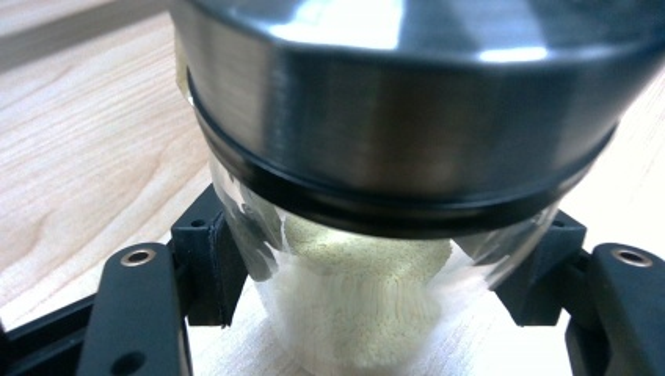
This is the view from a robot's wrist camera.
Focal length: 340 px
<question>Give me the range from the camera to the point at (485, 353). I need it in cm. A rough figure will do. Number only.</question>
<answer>12</answer>
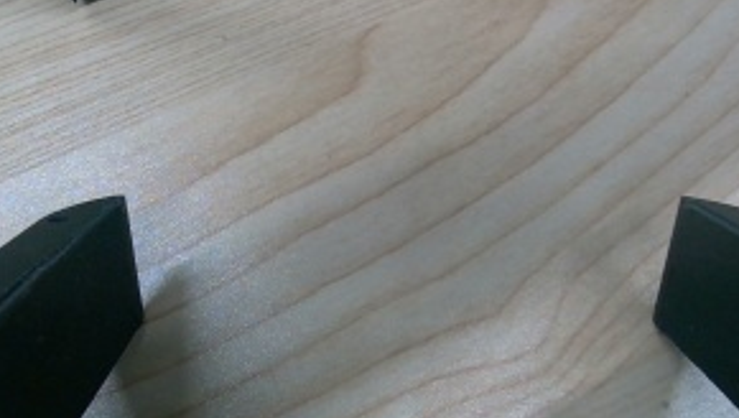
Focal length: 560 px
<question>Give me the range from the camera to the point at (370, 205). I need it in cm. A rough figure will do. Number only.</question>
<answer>15</answer>
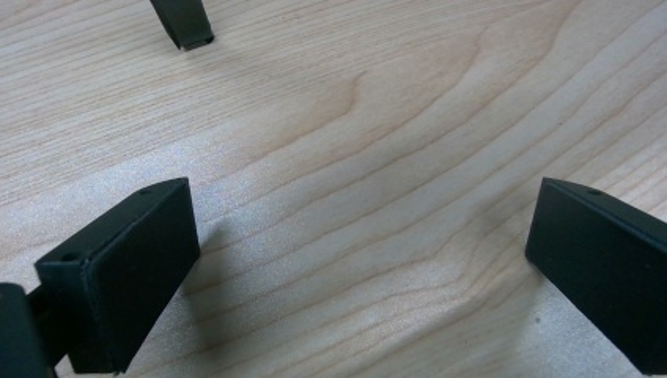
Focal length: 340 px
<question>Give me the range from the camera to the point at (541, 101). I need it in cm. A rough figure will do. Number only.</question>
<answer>16</answer>
